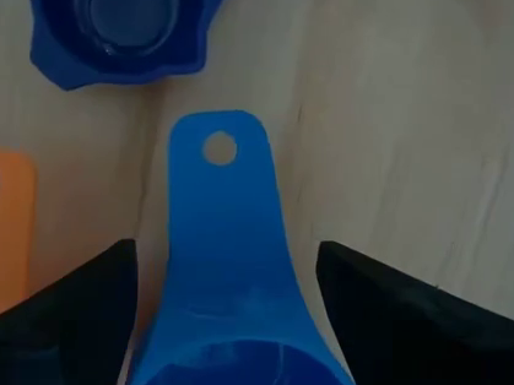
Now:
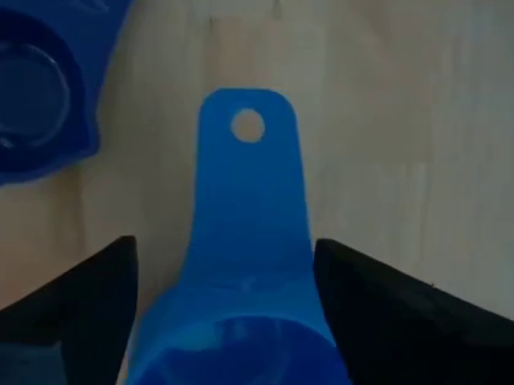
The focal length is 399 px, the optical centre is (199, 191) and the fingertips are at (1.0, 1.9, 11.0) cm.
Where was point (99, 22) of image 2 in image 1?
out of view
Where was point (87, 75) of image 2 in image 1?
out of view
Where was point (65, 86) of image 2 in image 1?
[175, 4]
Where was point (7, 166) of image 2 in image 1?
[108, 65]
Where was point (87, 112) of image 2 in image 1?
[200, 30]
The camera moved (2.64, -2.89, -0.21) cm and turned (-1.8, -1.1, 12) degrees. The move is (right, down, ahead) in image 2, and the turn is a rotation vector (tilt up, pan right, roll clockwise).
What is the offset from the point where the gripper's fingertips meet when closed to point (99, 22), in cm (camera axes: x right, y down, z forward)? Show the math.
Same point in image 1: out of view, so can't triangulate
Depth ≈ 12.0 cm
Right of the camera = (x - centre x) * depth / focal length = (99 - 199) * 12.0 / 399 = -3.0 cm
Down from the camera = (y - centre y) * depth / focal length = (22 - 191) * 12.0 / 399 = -5.1 cm
Offset = (right, down, depth) - fingertips = (-3.0, -5.1, 12.0) - (1.0, 1.9, 11.0) = (-4.0, -7.0, 1.0) cm
If I closed now, would that point be between the fingertips? no
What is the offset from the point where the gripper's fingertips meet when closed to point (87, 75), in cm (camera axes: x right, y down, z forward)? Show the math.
Same point in image 1: out of view, so can't triangulate
Depth ≈ 12.1 cm
Right of the camera = (x - centre x) * depth / focal length = (87 - 199) * 12.1 / 399 = -3.4 cm
Down from the camera = (y - centre y) * depth / focal length = (75 - 191) * 12.1 / 399 = -3.5 cm
Offset = (right, down, depth) - fingertips = (-3.4, -3.5, 12.1) - (1.0, 1.9, 11.0) = (-4.4, -5.4, 1.1) cm
If I closed now, would that point be between the fingertips? no
